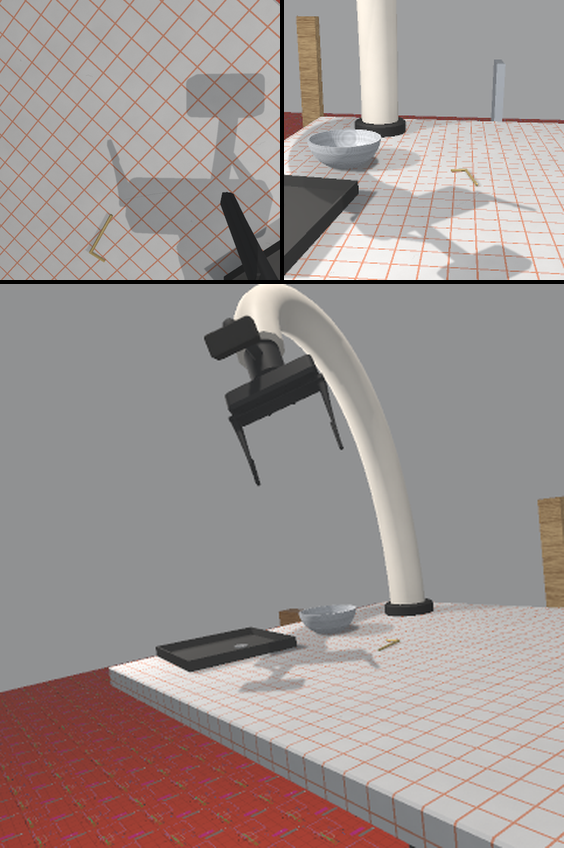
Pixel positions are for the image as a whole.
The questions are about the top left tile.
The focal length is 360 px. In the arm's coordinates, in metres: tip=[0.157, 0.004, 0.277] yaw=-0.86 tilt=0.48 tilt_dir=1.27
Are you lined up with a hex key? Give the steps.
Hex key: pixel (98, 238)
Going straight down, the gripper lands at: (167, 117)
Error right in the image ≈ -0.079 m
Error up in the image ≈ -0.141 m
Image right, in the arm's axes = (cos(yaw), sin(yaw)) = (cos(-0.86), sin(-0.86)) = (0.652, -0.758)
Image up, in the arm's axes = (-sin(yaw), cos(yaw)) = (0.758, 0.652)
Move = error right × image right + error up × image up = -0.079 × (0.652, -0.758) + (-0.141) × (0.758, 0.652) = (-0.158, -0.032) m
Target = tip + move = (0.157, 0.004) + (-0.158, -0.032) = (-0.001, -0.028) m
Length of the move = √((-0.158)² + (-0.032)²) = 0.161 m
Lined up (within 0.02 m)? 0.161 ≥ 0.02, so no
